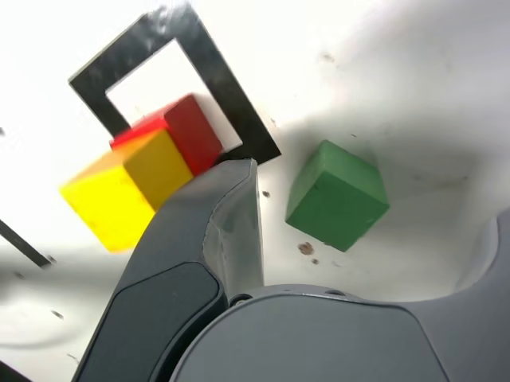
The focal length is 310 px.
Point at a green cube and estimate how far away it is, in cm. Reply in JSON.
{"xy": [337, 199], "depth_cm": 16.0}
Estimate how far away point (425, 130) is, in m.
0.172
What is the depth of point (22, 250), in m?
0.309
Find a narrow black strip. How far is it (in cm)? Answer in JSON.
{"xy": [11, 236], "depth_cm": 29.9}
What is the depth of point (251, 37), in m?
0.163
